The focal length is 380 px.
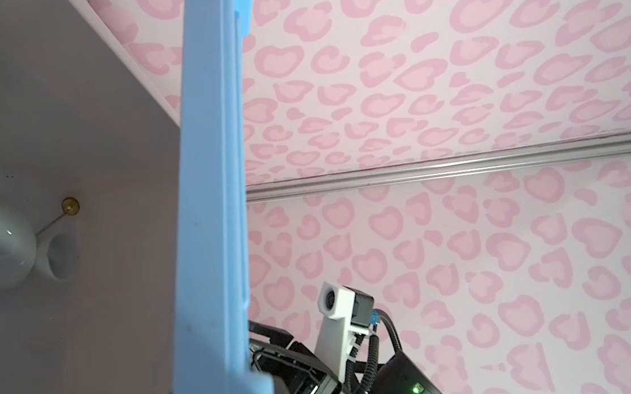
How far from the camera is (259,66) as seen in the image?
0.561 meters

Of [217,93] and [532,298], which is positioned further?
[532,298]

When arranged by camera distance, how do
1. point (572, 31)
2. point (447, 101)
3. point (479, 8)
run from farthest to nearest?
point (447, 101)
point (572, 31)
point (479, 8)

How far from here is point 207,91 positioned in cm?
7.9

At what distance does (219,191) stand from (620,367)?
37.41 inches

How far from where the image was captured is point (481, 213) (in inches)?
35.71

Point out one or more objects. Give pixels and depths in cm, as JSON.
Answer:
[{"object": "lid", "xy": [213, 138], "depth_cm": 7.6}]

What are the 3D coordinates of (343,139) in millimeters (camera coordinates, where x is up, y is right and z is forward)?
(108, 45, 790)

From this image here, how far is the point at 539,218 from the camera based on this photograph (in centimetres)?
89.8

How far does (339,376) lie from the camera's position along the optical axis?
1.240ft

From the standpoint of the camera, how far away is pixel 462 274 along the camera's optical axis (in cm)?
87.3

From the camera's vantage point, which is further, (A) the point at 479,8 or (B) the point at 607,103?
(B) the point at 607,103

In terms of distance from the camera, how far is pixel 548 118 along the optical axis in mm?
830

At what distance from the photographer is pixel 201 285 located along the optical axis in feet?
0.224

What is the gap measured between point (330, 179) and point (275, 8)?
492 mm

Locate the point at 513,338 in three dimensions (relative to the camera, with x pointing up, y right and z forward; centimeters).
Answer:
(-24.7, 35.4, 83.4)

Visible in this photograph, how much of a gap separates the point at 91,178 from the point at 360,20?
0.389m

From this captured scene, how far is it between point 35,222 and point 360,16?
0.453 m
